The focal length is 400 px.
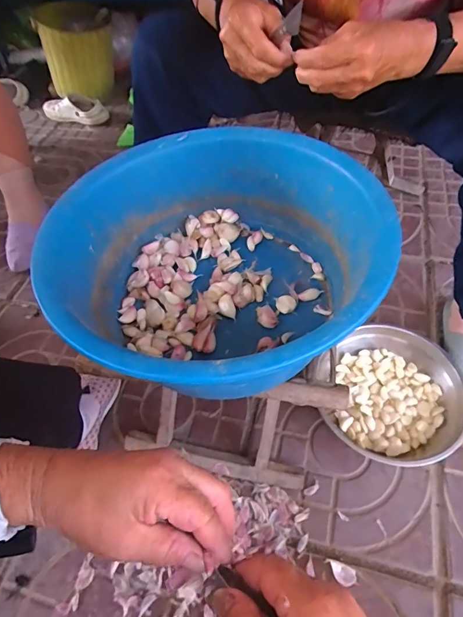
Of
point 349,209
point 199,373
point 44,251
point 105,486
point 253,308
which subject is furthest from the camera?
point 253,308

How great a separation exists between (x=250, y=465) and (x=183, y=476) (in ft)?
1.377

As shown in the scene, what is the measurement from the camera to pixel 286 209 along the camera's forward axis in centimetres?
51.9

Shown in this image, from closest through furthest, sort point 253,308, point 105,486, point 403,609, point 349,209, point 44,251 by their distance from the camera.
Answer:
point 105,486, point 44,251, point 349,209, point 253,308, point 403,609

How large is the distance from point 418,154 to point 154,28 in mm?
856

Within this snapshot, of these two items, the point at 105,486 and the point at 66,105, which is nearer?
the point at 105,486

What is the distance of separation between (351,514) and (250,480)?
0.162m

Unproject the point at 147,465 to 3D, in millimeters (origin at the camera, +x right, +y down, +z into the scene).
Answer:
(-51, 95, 245)

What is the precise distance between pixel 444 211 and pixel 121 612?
1049mm

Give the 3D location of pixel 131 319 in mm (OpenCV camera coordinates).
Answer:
(-121, 13, 481)

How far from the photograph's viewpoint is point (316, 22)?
0.634 m

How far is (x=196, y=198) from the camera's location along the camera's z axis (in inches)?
21.11

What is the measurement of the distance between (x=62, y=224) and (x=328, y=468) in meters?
0.546

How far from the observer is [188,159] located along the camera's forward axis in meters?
0.505

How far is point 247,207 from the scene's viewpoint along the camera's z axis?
21.78 inches

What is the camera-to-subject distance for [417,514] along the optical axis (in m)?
0.613

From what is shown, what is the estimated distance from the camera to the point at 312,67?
43.2cm

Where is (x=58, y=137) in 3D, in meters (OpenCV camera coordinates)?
(-0.536, -0.534, 1.218)

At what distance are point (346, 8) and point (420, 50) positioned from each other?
0.626 feet

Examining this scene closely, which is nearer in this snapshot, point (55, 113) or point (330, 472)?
point (330, 472)

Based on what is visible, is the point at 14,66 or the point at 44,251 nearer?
the point at 44,251

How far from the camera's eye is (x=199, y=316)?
18.30 inches

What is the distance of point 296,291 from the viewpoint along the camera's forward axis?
489mm
